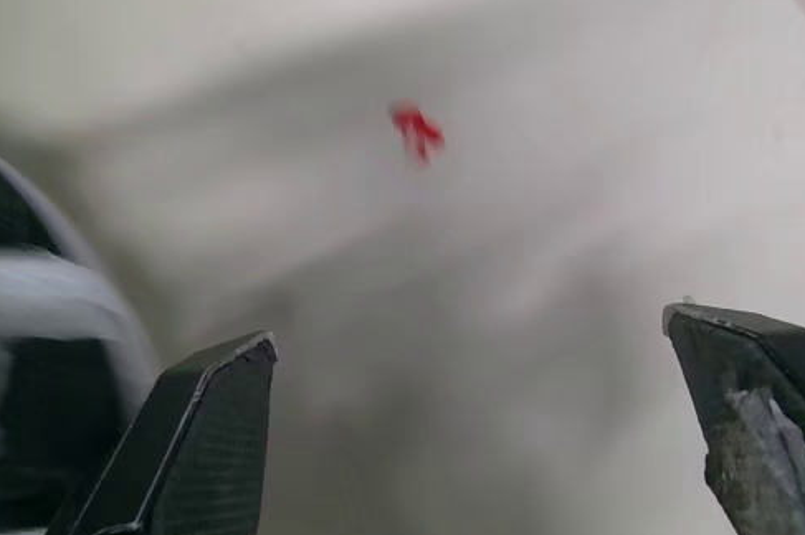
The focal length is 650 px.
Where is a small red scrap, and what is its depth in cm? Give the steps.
Location: (419, 129)
Edges: (392, 108), (435, 151)
Size in the image = √((435 - 392)² + (151 - 108)²) = 61 px
Real size ≈ 1.6 cm
Distance = focal length × real size / size in the image = 650 × 1.6 / 61 = 17.0 cm
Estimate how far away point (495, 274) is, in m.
0.159
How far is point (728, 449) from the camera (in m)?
0.085
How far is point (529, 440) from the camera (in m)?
0.145
